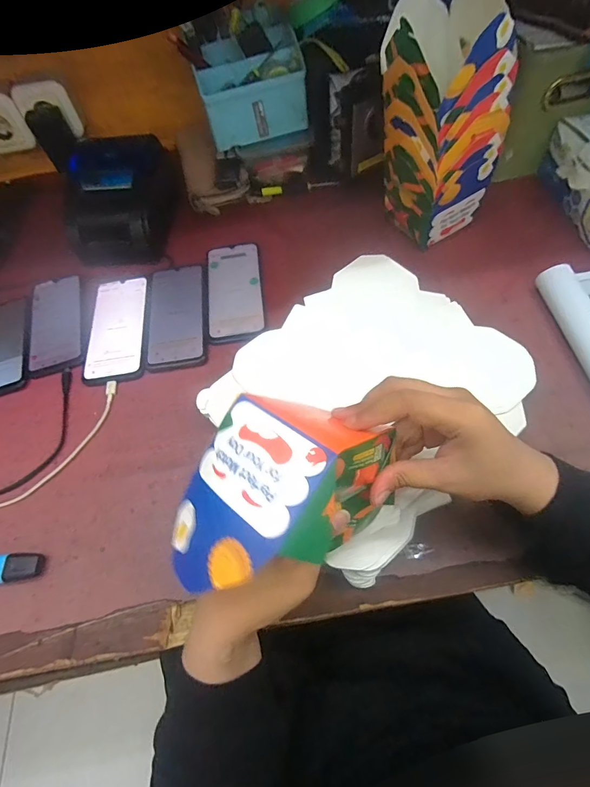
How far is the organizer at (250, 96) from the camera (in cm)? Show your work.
Edges: (233, 38), (261, 143)
Actual span across the line of sight ≈ 15.9 cm
Span in pixels = √((261 - 233)² + (143 - 38)²) = 109 px
Focal length ≈ 390 px
Depth = focal length · actual span / span in pixels = 390 · 15.9 / 109 = 56.9 cm
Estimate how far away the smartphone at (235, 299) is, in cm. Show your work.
Edges: (229, 246), (238, 340)
Actual span across the line of sight ≈ 13.0 cm
Span in pixels = √((238 - 229)² + (340 - 246)²) = 94 px
Depth = focal length · actual span / span in pixels = 390 · 13.0 / 94 = 53.9 cm
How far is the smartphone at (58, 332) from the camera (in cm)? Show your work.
Edges: (55, 280), (55, 371)
Actual span across the line of sight ≈ 12.8 cm
Span in pixels = 371 - 280 = 91 px
Depth = focal length · actual span / span in pixels = 390 · 12.8 / 91 = 54.9 cm
